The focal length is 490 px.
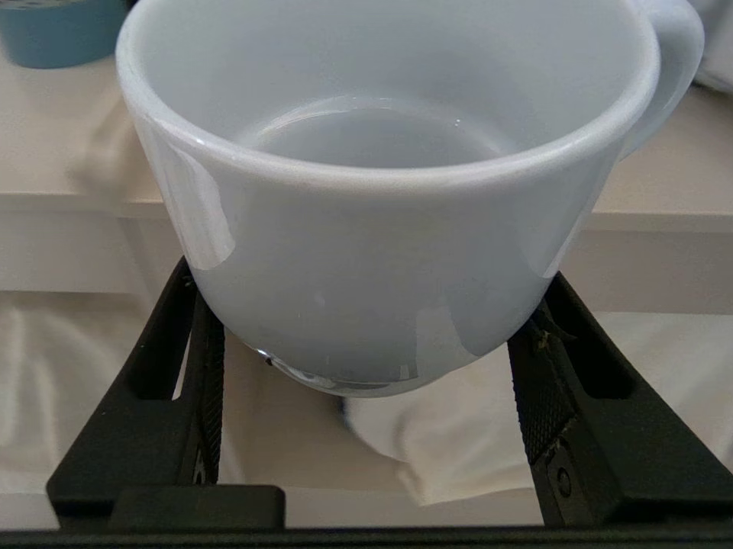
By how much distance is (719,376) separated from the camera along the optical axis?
0.60m

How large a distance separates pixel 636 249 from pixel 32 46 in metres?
0.49

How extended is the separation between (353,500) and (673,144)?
1.838 feet

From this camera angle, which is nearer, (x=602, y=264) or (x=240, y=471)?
(x=602, y=264)

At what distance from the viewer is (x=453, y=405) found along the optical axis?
24.80 inches

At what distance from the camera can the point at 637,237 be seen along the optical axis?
0.31m

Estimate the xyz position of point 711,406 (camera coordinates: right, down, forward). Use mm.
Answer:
(408, 157, 625)

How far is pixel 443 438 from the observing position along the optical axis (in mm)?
654

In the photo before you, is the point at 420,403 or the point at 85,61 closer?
the point at 85,61

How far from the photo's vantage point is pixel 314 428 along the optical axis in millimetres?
712

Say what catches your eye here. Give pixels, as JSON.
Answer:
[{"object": "plain white ceramic cup", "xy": [380, 229]}]

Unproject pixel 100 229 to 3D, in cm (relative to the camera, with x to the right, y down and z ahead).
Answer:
(-17.6, -3.0, 31.2)

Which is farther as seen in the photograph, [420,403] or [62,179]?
[420,403]

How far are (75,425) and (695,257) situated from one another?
68.4cm

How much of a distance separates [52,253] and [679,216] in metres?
0.40

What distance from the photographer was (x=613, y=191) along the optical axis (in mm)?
311

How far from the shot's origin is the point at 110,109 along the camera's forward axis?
0.30 metres

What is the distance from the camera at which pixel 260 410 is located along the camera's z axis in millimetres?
717
